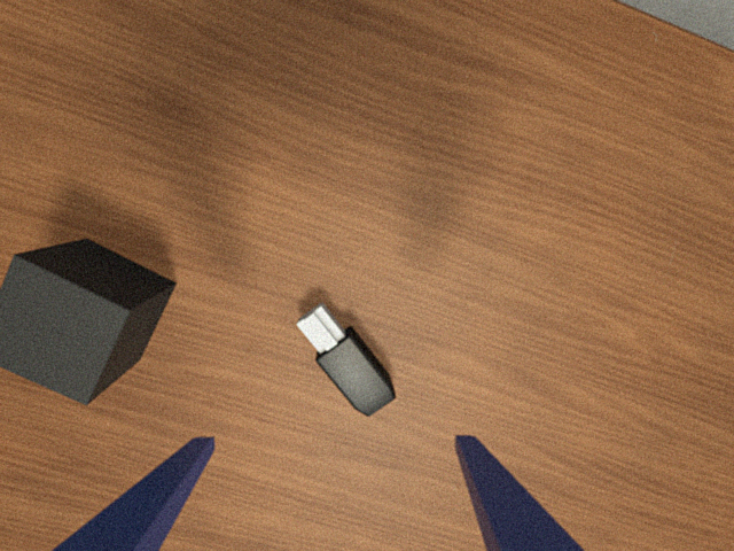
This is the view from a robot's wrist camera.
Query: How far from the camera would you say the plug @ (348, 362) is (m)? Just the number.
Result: 0.163
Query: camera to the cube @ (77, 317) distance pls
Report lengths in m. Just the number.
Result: 0.131
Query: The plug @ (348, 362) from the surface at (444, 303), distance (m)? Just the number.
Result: 0.045
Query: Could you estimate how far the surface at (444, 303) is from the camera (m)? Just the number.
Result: 0.172
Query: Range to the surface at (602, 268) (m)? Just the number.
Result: 0.171
